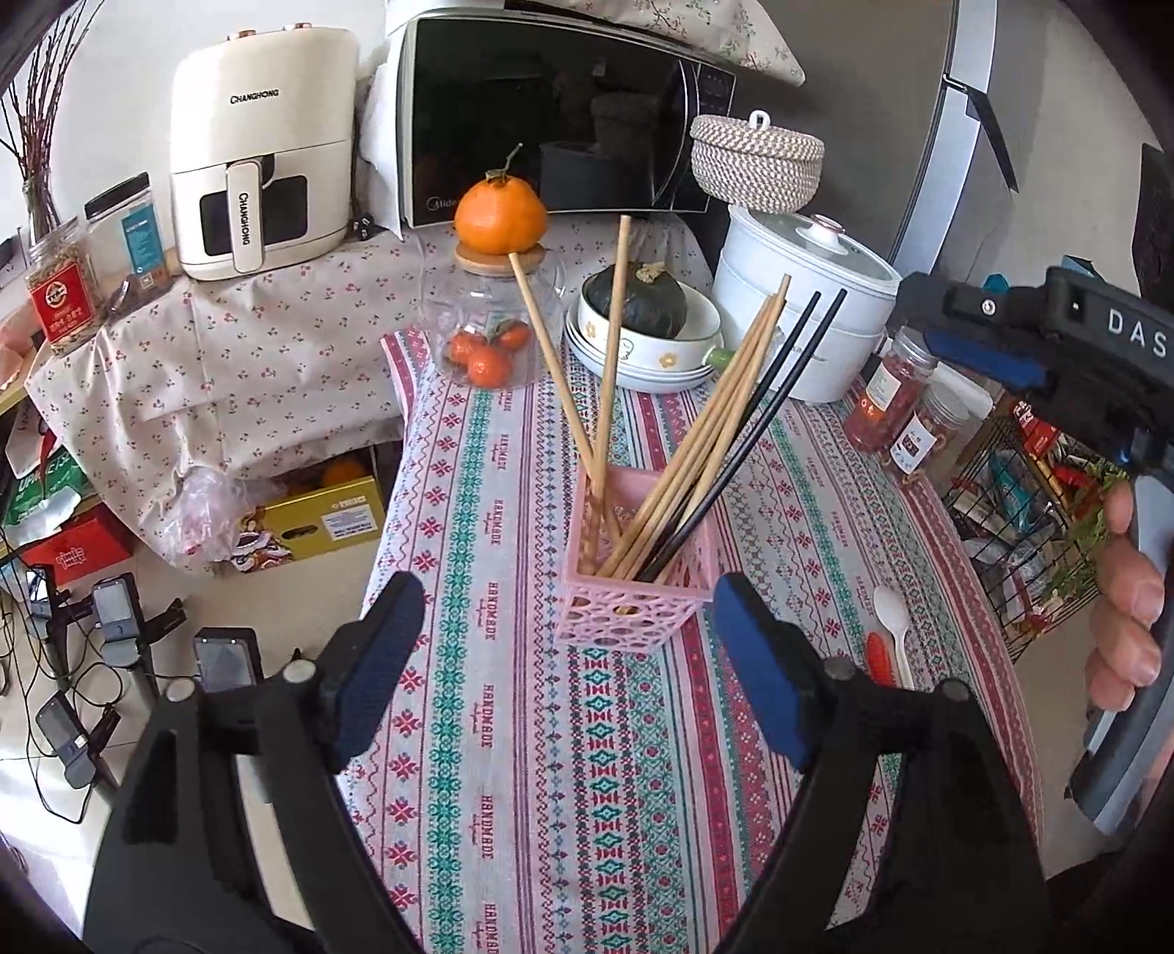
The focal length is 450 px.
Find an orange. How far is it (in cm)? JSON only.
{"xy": [491, 365], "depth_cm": 41.1}
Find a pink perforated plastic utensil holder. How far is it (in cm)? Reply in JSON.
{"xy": [605, 614], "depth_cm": 22.9}
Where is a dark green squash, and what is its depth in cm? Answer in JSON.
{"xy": [654, 299], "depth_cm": 39.8}
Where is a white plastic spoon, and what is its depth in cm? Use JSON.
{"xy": [890, 607], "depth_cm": 29.5}
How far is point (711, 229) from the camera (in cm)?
66.1
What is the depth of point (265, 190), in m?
0.327
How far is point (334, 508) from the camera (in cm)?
55.5
